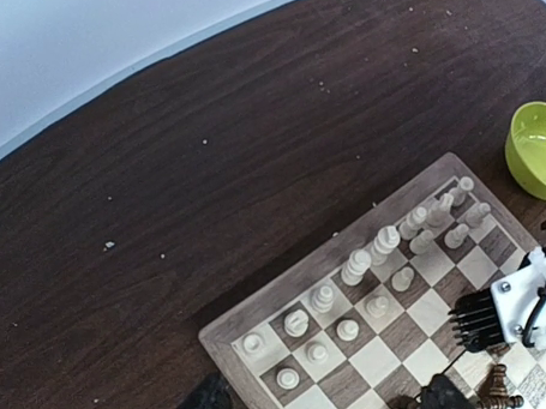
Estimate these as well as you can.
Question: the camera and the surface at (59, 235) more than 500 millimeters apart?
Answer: No.

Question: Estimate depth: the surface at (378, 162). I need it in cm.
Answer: Approximately 39 centimeters.

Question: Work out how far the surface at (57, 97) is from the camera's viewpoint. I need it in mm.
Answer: Approximately 434 millimeters.

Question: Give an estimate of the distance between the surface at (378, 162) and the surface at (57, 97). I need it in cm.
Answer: Approximately 38 centimeters.

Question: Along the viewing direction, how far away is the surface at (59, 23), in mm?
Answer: Approximately 364 millimeters.

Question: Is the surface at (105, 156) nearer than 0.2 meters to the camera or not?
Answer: No.

